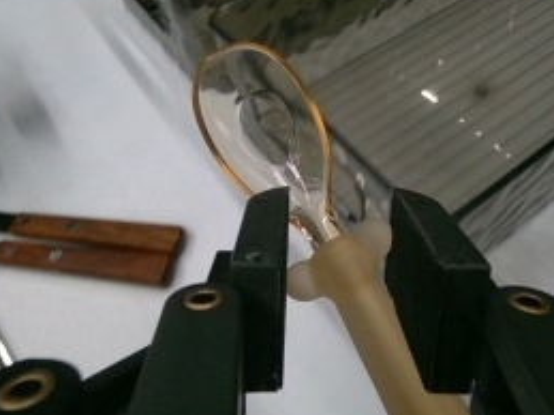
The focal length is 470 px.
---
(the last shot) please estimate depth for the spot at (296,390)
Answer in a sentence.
I'd say 197 millimeters.
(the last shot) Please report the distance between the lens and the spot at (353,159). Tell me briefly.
Close to 165 millimeters.
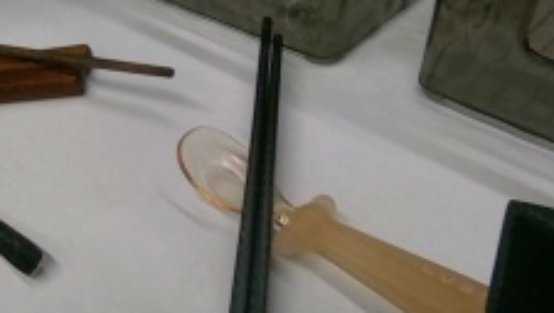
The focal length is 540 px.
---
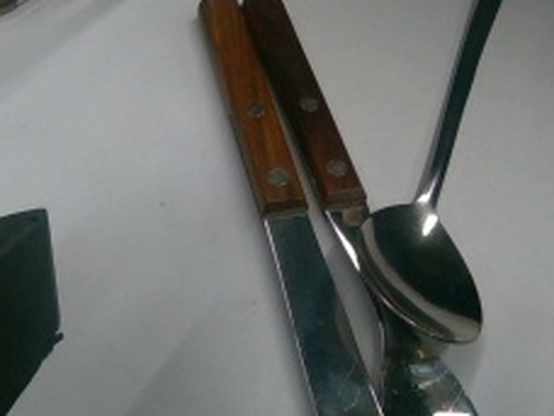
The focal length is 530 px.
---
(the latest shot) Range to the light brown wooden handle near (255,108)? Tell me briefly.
Depth: 164 millimeters.
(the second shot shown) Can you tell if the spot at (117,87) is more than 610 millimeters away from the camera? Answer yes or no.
no
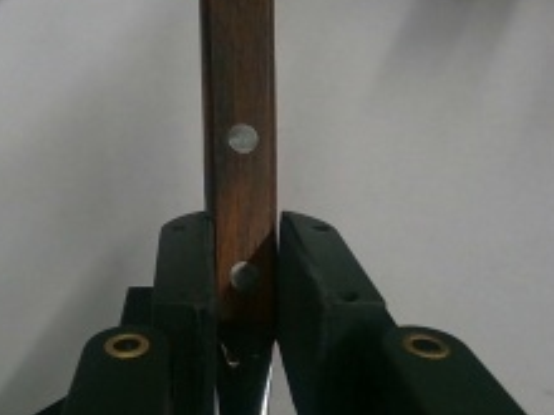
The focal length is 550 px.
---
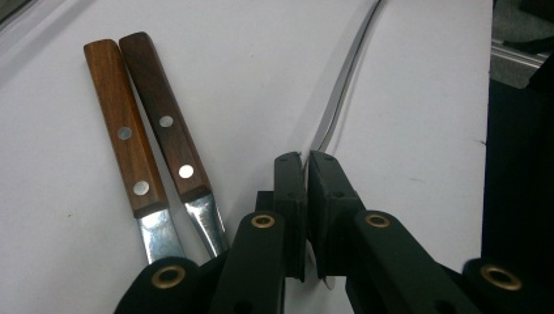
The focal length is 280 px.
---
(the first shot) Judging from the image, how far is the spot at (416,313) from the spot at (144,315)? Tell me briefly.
approx 174 millimeters
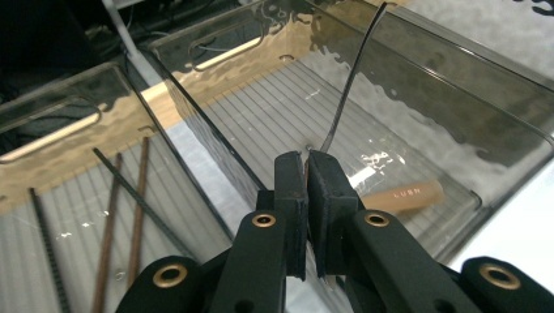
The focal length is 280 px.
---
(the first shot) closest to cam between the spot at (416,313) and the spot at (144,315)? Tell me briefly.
Closer: the spot at (416,313)
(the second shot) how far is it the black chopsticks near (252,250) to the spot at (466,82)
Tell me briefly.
Around 110 millimeters, point to point.
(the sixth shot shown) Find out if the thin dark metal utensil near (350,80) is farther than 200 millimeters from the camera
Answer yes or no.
yes
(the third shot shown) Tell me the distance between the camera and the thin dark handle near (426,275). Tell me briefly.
130 millimeters or so.
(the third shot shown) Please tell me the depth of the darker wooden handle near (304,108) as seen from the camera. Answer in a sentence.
It's 166 millimeters away.
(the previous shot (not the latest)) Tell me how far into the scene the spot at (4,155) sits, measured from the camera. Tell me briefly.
Estimated at 127 millimeters.
